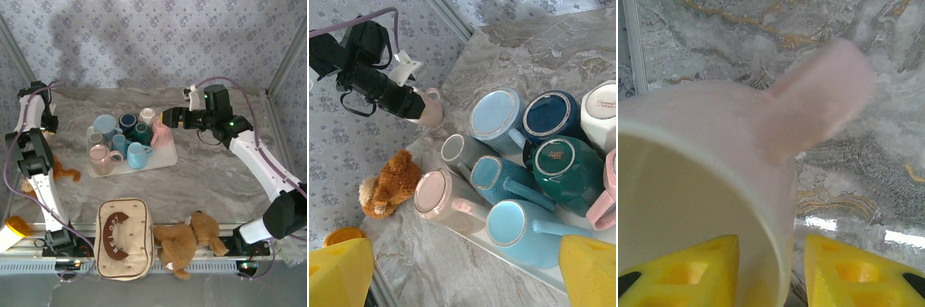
Relative to the spot at (624, 210), how far back does the spot at (874, 252) sit, in centimetres? No need to be exact.
7 cm
Estimate the distance that separates the table at (879, 173) and the spot at (731, 247). (in centimetres) No need to be exact.
11 cm
Given the spot at (883, 37) and the table at (879, 173), return the one farther from the camera.
the table at (879, 173)
I'd like to know the distance between the spot at (829, 242) and the spot at (624, 210). (in centimetres) No need to be exact.
8 cm
Along the viewing direction, how far away is the spot at (731, 247), in centimetres? No need to be exact.
8 cm
Compute the norm of the vector from the spot at (883, 37) to the spot at (893, 223). (in centimetres) No need to be exact.
11 cm
Does the spot at (829, 242) or the spot at (893, 223) sit farther from the camera?
the spot at (893, 223)
